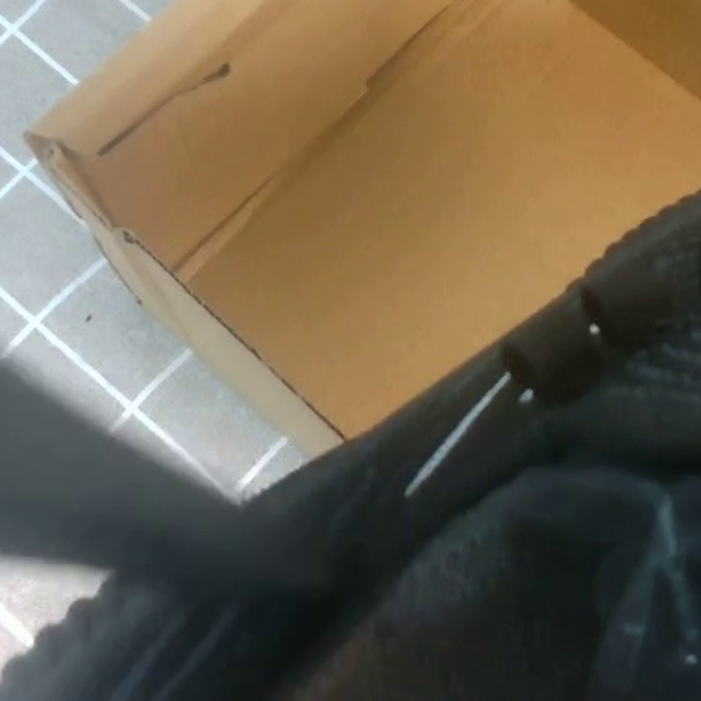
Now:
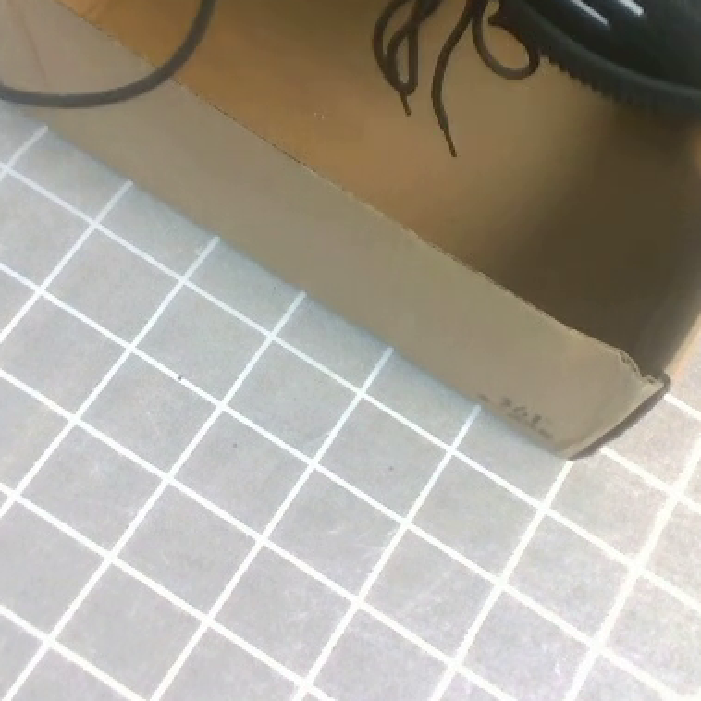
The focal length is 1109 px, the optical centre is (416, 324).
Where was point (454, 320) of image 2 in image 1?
out of view
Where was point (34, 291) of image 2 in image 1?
hidden
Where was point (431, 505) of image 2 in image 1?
out of view
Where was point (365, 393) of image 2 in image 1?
out of view
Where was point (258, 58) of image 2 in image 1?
[466, 272]
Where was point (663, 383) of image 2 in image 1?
out of view
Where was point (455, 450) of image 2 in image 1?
out of view
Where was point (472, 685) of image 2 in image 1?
out of view
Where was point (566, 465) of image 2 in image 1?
out of view
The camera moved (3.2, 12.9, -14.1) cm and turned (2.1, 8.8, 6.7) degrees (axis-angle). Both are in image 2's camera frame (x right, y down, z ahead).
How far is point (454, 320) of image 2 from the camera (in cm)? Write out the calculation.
In image 1: out of view, so can't triangulate
Estimated depth ≈ 44.0 cm
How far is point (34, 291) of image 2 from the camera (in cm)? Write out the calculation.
In image 1: hidden, so can't triangulate
Estimated depth ≈ 49.9 cm
